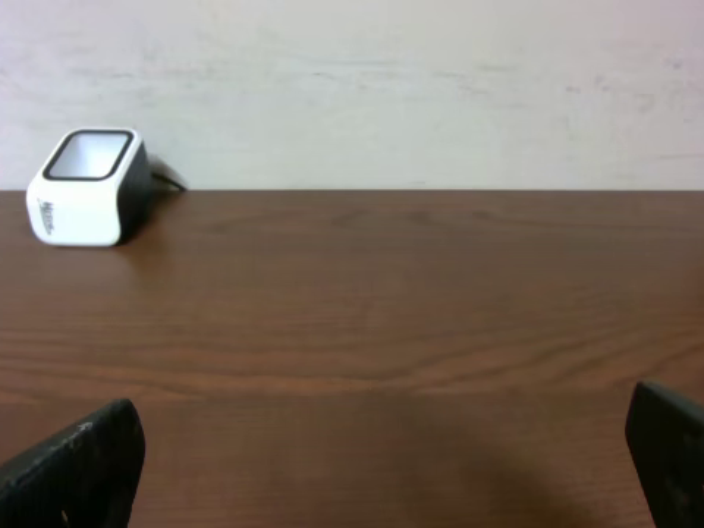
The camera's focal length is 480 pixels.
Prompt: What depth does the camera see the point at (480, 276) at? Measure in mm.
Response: 441

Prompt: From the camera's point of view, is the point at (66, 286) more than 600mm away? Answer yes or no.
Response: no

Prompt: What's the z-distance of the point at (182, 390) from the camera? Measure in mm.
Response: 320

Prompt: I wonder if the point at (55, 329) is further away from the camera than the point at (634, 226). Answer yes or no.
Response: no

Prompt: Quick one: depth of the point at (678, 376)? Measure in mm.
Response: 328

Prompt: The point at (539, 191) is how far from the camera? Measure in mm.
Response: 616

